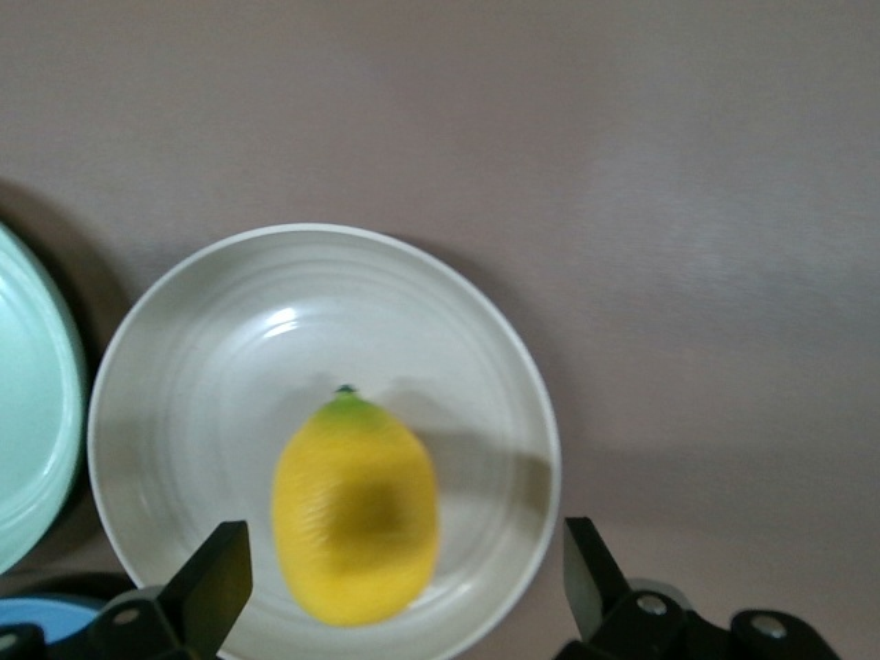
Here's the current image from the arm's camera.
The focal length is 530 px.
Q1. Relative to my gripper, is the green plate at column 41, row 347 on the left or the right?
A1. left

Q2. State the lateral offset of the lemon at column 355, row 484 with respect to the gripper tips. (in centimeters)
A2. 1.8 to the left

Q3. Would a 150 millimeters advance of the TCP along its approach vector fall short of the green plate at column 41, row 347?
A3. no

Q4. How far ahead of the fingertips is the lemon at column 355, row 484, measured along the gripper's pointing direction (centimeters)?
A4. 1.5

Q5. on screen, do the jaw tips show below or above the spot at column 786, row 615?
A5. above

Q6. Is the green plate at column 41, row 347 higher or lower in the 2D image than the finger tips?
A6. higher

